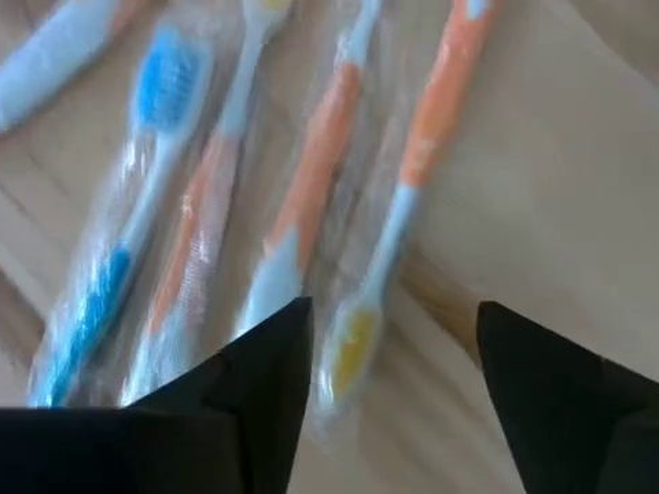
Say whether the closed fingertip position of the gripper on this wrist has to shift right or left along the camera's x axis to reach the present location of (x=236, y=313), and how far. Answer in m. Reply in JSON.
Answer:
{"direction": "left", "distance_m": 0.045}

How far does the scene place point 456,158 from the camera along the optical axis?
13.0 cm

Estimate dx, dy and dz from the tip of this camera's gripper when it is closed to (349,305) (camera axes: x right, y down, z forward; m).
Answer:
(-0.011, -0.003, 0.022)

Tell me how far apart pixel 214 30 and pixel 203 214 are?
0.057 meters

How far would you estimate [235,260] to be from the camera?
0.135 meters

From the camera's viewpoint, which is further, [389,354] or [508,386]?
[389,354]

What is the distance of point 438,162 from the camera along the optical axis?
130 mm

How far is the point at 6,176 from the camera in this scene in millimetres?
144

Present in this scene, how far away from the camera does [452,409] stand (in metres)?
0.125

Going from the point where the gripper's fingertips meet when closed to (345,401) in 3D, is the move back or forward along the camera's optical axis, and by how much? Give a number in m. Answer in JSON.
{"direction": "forward", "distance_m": 0.020}

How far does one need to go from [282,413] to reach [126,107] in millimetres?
110

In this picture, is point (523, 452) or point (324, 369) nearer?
point (523, 452)

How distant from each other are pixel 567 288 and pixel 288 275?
8.1 centimetres

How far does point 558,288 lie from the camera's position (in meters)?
0.124

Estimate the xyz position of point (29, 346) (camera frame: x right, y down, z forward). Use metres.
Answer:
(-0.091, 0.030, 0.140)

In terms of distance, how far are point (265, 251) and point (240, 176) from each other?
2.4 centimetres

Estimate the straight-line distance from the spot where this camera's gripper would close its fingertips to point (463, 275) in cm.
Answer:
3.1

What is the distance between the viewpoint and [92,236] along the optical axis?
140 mm

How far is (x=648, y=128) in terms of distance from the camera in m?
0.124

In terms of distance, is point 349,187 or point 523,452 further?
point 349,187

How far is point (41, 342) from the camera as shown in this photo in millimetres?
140

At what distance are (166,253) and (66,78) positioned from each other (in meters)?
0.064

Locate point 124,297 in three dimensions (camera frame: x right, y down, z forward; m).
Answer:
(-0.061, 0.015, 0.137)

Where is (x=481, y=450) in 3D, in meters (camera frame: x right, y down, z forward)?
(0.044, 0.059, 0.124)

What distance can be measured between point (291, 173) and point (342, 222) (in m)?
0.021
